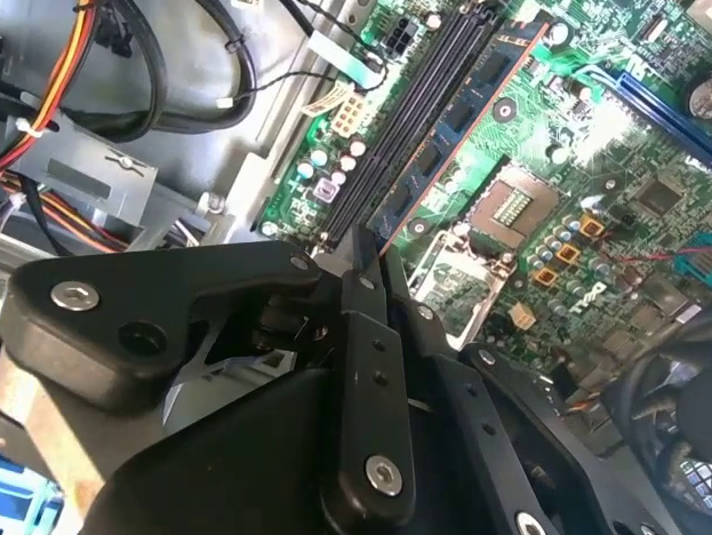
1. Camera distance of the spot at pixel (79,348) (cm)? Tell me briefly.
The camera sees the spot at pixel (79,348) at a depth of 6.2 cm.
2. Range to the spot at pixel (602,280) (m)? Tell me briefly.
The spot at pixel (602,280) appears at a camera distance of 0.276 m.
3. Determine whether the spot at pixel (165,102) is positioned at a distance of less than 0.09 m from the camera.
no
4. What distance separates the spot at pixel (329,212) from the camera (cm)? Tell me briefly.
From the viewpoint of this photo, the spot at pixel (329,212) is 25.0 cm away.
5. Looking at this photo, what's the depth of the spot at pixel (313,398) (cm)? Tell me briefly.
The camera sees the spot at pixel (313,398) at a depth of 8.1 cm.
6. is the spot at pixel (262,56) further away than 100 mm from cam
yes
